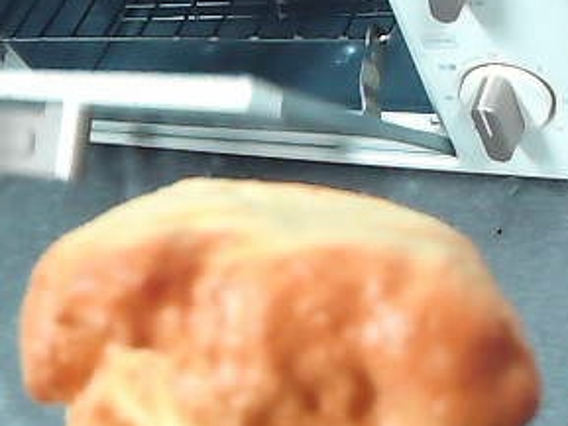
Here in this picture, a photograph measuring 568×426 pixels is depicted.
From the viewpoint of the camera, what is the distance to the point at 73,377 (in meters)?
0.08

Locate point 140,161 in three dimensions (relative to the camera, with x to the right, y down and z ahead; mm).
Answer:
(-89, -31, 548)

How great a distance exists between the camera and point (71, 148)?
32.0cm

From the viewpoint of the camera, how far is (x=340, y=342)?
76mm

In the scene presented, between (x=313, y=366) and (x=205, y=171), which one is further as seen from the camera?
(x=205, y=171)

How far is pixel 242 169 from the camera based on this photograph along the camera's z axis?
0.51m

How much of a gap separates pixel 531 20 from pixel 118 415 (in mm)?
269

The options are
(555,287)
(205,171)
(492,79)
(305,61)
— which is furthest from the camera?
(205,171)

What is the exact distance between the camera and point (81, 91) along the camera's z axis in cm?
32.3

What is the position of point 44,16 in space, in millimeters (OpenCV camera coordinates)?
(-143, -117, 538)

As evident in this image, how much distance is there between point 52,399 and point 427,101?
33.8 cm

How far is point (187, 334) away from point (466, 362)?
24 mm

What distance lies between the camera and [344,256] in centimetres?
8.0

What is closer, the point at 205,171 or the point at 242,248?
the point at 242,248

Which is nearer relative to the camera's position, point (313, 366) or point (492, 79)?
point (313, 366)

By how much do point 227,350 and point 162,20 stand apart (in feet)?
1.59

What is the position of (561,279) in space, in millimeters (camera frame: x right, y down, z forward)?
(120, 29, 385)

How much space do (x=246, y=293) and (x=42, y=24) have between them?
1.624 ft

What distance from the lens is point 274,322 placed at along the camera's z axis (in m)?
0.07

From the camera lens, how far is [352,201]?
0.10m

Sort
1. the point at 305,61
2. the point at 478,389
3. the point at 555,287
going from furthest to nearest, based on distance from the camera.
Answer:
the point at 305,61 > the point at 555,287 > the point at 478,389

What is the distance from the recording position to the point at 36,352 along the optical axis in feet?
0.27

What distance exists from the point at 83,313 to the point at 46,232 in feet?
1.59
